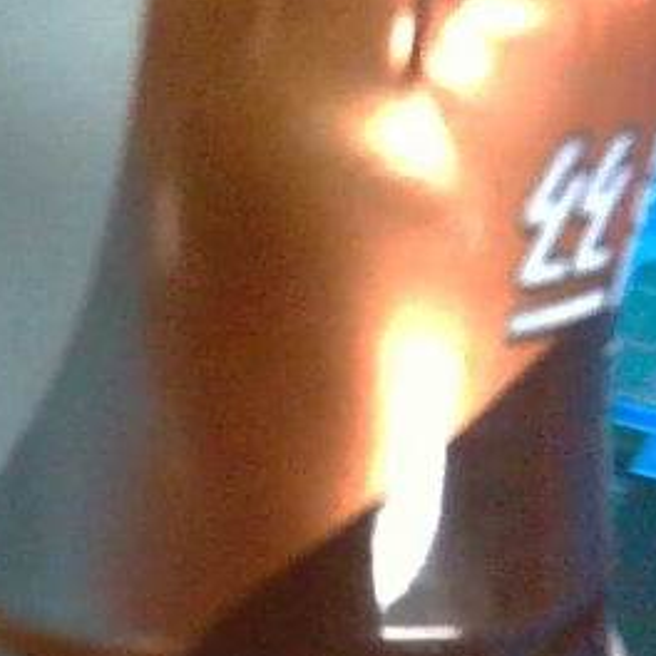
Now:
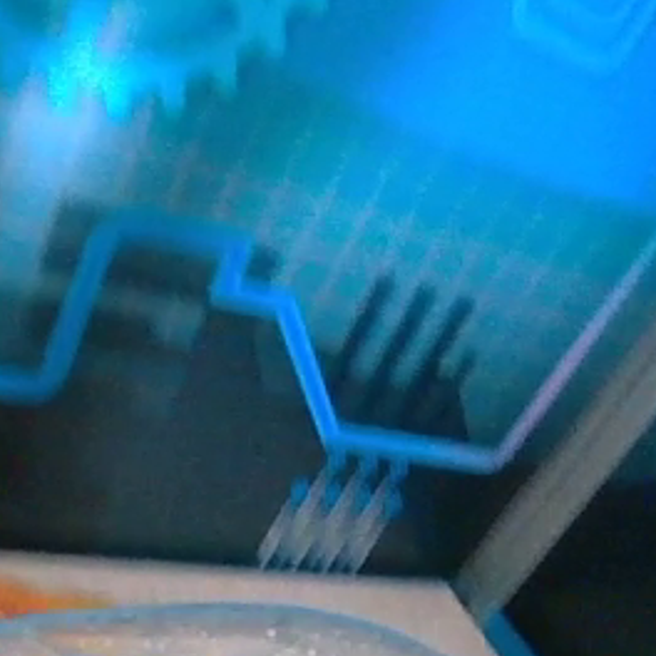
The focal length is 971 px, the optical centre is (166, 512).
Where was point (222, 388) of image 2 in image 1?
[637, 560]
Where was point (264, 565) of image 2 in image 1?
out of view
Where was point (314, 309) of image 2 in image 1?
out of view
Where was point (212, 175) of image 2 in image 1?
[650, 352]
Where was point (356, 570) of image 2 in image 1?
out of view
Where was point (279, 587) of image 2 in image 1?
out of view
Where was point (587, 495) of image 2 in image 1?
out of view
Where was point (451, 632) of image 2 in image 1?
out of view
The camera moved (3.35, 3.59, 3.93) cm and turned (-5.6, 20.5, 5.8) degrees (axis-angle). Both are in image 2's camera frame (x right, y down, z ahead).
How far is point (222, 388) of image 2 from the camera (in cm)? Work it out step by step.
Same point in image 1: (637, 560)
Lens distortion: small
Corrected for the turn = (637, 560) rotated by (5.6, -20.5, -5.8) degrees = (256, 437)
Shift in y = 437 - 388 = 49 px
Pixels from centre = 437 - 512 = -75 px
Depth = (focal length · move down - pixels from centre · move ahead) / shift = (971 · 3.59 - (-75) · 3.93) / 49 = (3485.89 - (-294.75)) / 49 = 3780.64 / 49 = 77.2 cm
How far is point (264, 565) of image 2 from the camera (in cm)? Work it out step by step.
Same point in image 1: out of view, so can't triangulate
Depth ≈ 91.9 cm
